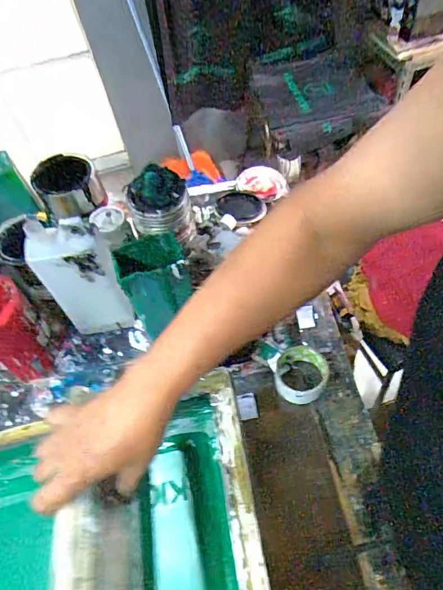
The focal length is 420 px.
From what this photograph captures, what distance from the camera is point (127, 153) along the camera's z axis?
2.297 meters

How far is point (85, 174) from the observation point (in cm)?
80.0

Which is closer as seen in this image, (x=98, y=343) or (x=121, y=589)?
(x=121, y=589)

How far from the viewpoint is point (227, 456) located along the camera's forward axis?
0.499 metres

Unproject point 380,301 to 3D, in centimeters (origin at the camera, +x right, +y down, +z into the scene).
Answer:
(37.3, 1.9, 93.6)

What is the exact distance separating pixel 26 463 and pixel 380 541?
50.8 cm

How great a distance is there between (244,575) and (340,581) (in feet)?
0.555

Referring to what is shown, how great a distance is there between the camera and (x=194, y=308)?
1.209ft

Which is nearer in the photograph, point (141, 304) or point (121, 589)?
point (121, 589)

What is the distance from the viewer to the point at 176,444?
0.556 metres

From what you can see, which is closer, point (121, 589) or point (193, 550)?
point (121, 589)

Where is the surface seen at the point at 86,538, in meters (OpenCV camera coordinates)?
(-0.116, 0.212, 0.349)

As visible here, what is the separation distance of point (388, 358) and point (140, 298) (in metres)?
0.592

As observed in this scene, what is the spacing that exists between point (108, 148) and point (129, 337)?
2.027 meters

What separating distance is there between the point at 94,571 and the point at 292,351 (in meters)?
0.432

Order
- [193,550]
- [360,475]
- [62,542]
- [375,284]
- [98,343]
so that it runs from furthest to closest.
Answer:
[375,284] → [98,343] → [360,475] → [193,550] → [62,542]

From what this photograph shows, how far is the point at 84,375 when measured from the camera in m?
0.714

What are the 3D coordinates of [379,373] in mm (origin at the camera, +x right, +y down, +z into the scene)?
(378, 190, 939)

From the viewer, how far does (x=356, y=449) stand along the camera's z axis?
593mm

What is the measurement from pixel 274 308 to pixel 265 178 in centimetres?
61.9

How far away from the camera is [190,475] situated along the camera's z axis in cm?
53.3

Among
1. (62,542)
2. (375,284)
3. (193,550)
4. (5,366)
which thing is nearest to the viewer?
(62,542)

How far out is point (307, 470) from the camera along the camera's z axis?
23.20 inches
